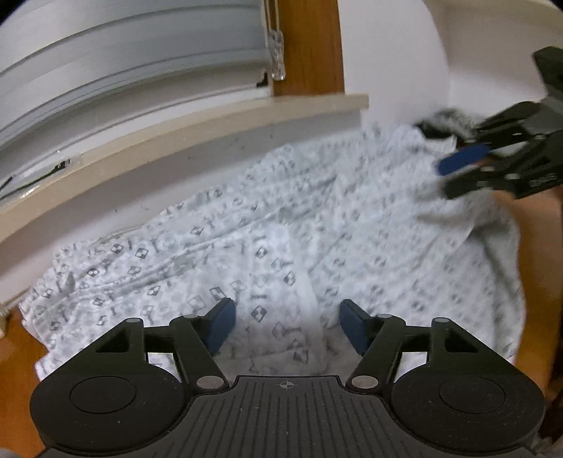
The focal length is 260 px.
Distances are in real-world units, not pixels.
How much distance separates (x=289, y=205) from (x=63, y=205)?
0.917ft

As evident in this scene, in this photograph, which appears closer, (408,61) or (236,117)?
(236,117)

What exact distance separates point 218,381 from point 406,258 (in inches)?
7.91

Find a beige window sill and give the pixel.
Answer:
(197, 123)

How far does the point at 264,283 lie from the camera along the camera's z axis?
0.21 m

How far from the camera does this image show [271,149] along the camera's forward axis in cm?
39.5

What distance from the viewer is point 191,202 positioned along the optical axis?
298mm

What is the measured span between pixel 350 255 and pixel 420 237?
0.08m

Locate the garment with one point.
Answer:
(267, 247)

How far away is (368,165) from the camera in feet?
1.17

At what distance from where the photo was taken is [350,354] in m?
0.15

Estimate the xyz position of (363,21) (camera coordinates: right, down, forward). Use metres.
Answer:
(0.147, -0.429, 0.366)

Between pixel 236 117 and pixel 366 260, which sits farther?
pixel 236 117

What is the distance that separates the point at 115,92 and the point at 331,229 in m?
0.34

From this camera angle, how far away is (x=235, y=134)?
13.70 inches

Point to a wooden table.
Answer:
(21,338)

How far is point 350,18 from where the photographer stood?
0.35 meters

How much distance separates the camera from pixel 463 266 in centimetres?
20.3

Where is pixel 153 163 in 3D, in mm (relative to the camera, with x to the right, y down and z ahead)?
(-171, -99, 296)
